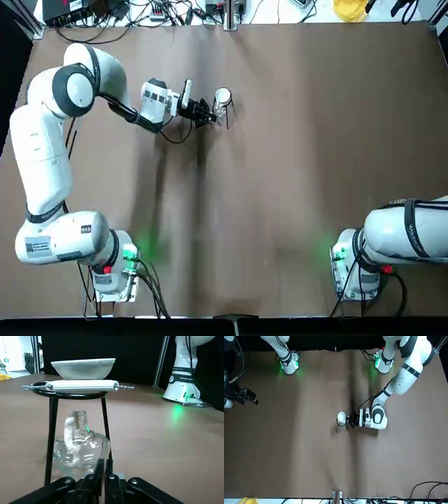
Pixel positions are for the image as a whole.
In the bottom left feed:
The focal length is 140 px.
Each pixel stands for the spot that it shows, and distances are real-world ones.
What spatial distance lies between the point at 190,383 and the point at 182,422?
1.200 feet

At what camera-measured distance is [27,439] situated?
0.264 meters

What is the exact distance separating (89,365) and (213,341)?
0.904m

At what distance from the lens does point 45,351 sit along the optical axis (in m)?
1.166

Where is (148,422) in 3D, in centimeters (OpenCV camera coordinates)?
(11.1, 0.3, 42.1)

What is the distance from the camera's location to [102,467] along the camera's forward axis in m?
0.140

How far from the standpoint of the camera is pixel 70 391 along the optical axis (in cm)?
12.6

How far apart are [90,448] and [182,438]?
27.9 cm

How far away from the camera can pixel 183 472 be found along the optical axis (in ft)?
0.752

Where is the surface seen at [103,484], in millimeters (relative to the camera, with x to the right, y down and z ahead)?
(-11, 75, 164)

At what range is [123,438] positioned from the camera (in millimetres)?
312

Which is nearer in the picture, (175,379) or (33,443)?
(33,443)

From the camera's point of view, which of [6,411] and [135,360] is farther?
[135,360]

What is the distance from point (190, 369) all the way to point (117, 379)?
74.4cm

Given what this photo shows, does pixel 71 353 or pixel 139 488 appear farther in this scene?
pixel 71 353

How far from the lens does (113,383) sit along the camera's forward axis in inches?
5.43

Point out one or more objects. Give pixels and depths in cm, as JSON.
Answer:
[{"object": "alcohol lamp", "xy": [81, 449], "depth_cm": 15.5}]

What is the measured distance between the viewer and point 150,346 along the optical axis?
1.256 metres
